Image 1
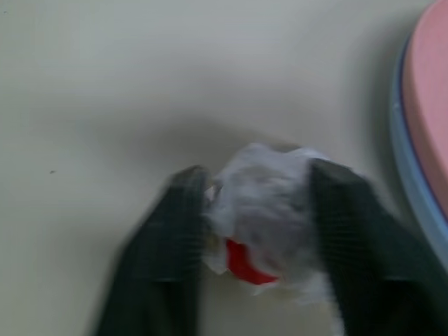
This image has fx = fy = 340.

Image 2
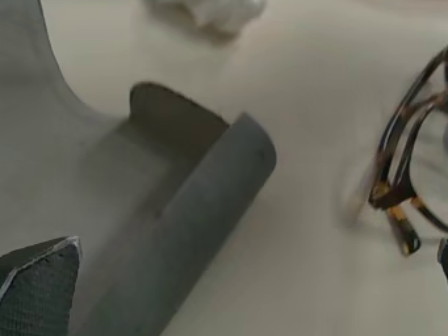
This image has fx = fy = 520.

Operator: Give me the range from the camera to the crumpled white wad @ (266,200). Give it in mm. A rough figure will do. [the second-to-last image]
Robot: 91 millimeters, roughly.
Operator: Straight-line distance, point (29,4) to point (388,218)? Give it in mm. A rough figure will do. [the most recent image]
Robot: My estimate is 155 millimeters.
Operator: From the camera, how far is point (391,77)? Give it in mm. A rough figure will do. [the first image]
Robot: Somewhere near 158 millimeters.
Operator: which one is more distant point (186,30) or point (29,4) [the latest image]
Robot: I'd go with point (186,30).
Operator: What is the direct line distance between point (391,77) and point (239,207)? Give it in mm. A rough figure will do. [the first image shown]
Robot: About 113 millimeters.
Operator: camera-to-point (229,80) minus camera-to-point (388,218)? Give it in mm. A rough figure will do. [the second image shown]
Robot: Something like 42 millimeters.
